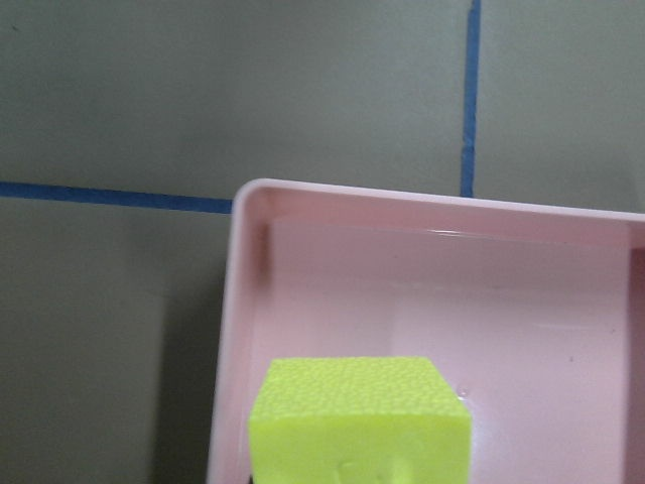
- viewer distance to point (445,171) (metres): 0.35
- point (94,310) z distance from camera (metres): 0.32
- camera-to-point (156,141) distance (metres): 0.33
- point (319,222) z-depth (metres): 0.33
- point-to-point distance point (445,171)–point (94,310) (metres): 0.27
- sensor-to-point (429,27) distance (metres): 0.35
